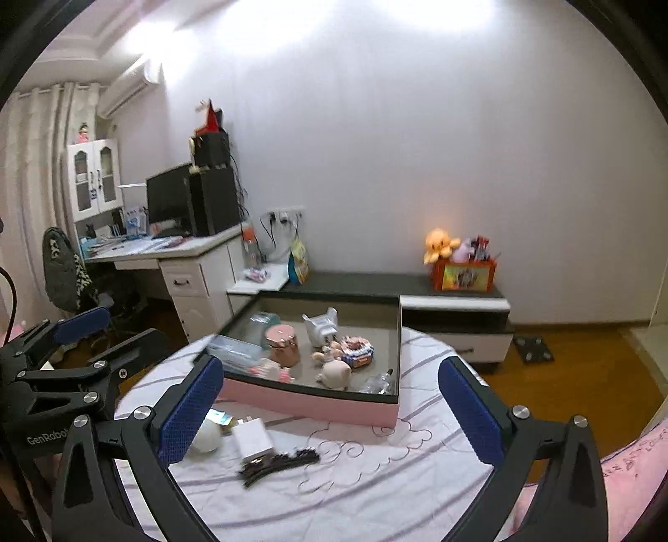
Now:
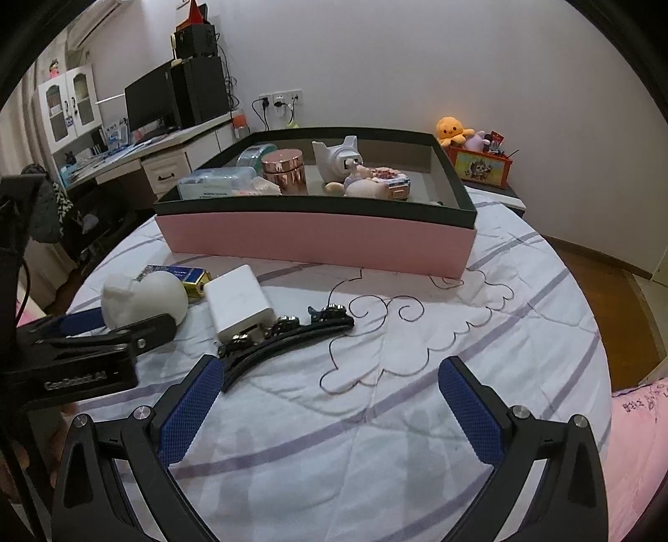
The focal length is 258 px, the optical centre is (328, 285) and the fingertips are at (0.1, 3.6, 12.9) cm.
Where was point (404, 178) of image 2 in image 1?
[369, 348]
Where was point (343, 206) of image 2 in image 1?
[317, 392]
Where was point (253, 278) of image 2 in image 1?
[262, 429]
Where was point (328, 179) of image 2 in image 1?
[314, 344]
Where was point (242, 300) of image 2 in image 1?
[256, 442]
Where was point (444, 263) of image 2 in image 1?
[381, 421]
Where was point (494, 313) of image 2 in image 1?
[411, 451]
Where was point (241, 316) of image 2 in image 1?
[256, 451]
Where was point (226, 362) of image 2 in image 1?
[248, 473]
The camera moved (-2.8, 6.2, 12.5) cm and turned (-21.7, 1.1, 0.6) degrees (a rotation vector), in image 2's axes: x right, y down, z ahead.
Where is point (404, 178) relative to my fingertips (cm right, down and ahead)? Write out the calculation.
In image 1: (369, 348)
Lens distortion: too large to triangulate
Depth ≈ 24.7 cm
Right of the camera ≈ 8.0 cm
Down from the camera ≈ -11.4 cm
From the fingertips = (right, down, depth) - fingertips = (8.0, -11.4, 24.7) - (0.1, 3.6, 12.9) = (7.9, -15.0, 11.8) cm
Would the fingertips close on that exact spot? no
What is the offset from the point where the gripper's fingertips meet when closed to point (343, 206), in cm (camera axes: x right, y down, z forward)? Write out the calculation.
In image 1: (317, 392)
Lens distortion: too large to triangulate
Depth ≈ 16.1 cm
Right of the camera ≈ 0.9 cm
Down from the camera ≈ -5.1 cm
From the fingertips = (right, down, depth) - fingertips = (0.9, -5.1, 16.1) - (0.1, 3.6, 12.9) = (0.8, -8.7, 3.2) cm
Would the fingertips close on that exact spot? no
